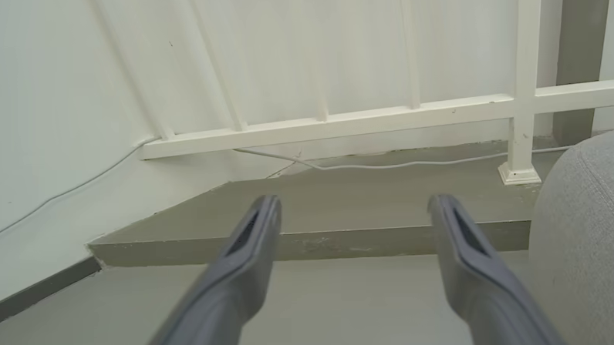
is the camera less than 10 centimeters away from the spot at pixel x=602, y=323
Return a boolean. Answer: False
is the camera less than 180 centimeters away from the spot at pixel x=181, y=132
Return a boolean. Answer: True
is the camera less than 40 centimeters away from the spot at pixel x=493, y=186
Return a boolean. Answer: False
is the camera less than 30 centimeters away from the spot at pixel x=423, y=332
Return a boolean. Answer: False
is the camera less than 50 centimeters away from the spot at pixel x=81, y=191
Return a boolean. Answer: False
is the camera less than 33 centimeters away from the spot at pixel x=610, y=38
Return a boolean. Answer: False
